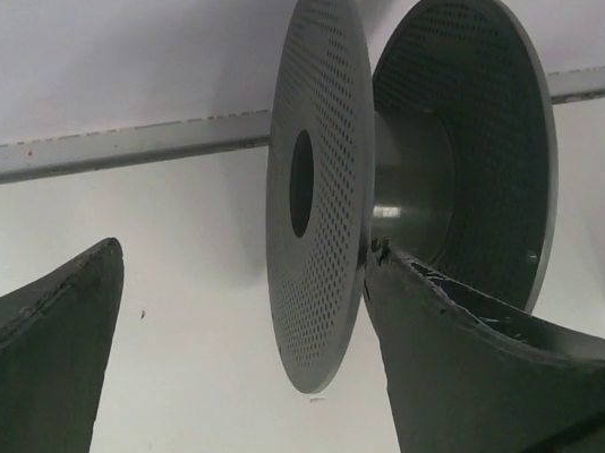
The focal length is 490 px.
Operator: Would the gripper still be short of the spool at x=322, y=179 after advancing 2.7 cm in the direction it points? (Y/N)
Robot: Y
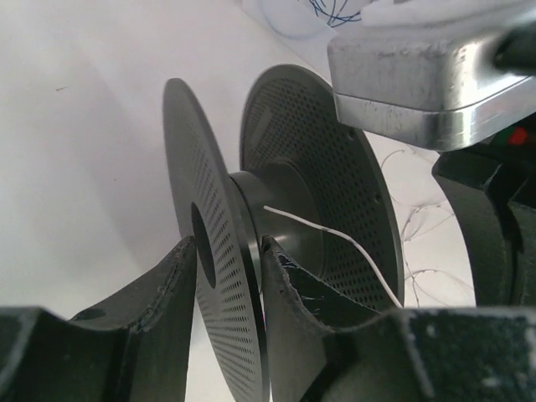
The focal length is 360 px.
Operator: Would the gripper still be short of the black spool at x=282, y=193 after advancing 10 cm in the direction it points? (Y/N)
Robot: N
